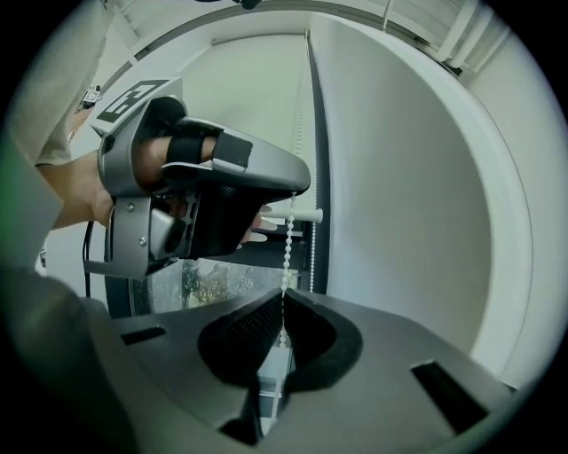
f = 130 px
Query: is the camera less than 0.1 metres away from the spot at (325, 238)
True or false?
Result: False.
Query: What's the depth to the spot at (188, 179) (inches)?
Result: 3.5
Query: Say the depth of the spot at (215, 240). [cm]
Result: 12.0
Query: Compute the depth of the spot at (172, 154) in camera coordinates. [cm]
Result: 7.8
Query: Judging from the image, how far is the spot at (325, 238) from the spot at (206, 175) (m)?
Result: 0.210
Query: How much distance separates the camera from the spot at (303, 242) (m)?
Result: 0.293
